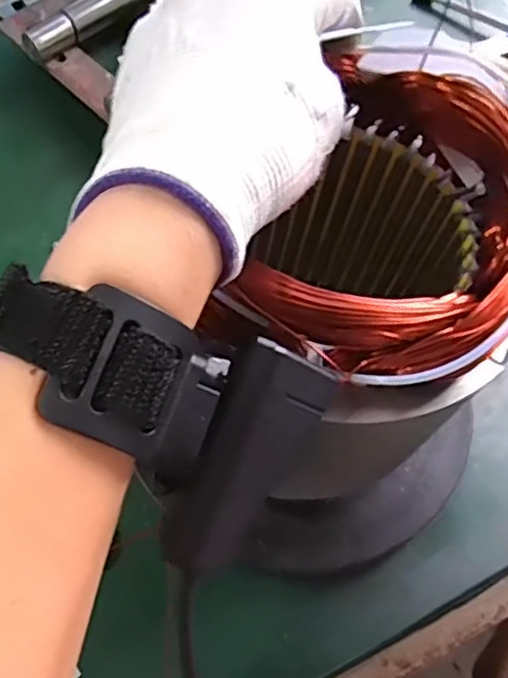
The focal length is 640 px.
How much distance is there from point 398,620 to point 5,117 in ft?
1.393

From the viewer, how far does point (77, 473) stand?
0.474ft

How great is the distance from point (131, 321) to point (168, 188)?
0.117 ft

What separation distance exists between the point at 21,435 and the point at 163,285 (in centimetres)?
4.9

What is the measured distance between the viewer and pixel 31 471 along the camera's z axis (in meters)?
0.137

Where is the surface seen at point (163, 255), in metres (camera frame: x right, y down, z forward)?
(-0.023, -0.020, 0.156)

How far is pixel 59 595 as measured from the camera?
14.2 cm

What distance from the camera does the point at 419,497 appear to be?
349 mm

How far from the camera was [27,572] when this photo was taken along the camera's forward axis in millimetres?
134

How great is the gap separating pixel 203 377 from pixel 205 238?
4.1 centimetres

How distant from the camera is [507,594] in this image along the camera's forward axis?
34.6 cm

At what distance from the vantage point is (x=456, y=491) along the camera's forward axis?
14.19 inches

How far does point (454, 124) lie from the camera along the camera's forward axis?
0.258 meters

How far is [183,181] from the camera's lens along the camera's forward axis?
0.521 feet

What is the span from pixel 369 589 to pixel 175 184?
25.0 centimetres

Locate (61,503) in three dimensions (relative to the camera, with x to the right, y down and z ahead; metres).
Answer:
(-0.045, 0.038, 0.141)

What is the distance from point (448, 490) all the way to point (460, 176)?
0.565ft

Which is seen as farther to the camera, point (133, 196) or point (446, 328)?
point (446, 328)

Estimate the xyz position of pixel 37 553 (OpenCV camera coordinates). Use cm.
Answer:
(-4.9, 4.9, 13.7)
